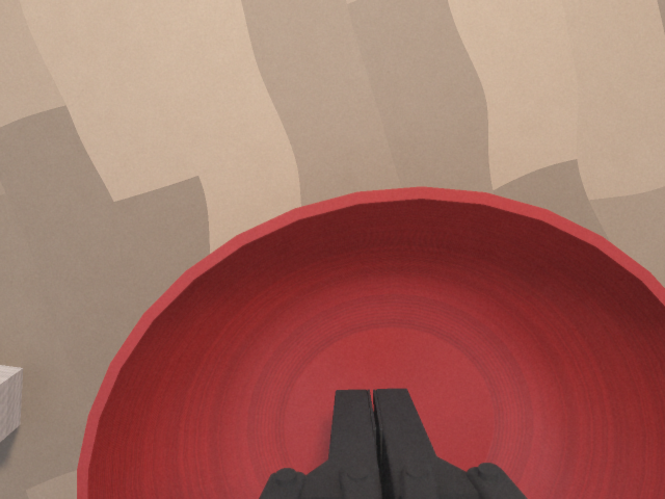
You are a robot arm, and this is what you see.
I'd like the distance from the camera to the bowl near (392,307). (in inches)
Close to 7.5 inches.
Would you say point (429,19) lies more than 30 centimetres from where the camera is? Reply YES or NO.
NO
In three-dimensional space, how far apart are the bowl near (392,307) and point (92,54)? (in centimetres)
About 13.3 centimetres apart.
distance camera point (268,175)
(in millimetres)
Point (268,175) sits about 187 millimetres away.
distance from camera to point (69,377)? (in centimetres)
19.9 centimetres.
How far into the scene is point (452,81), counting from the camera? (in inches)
Estimated at 7.2 inches.
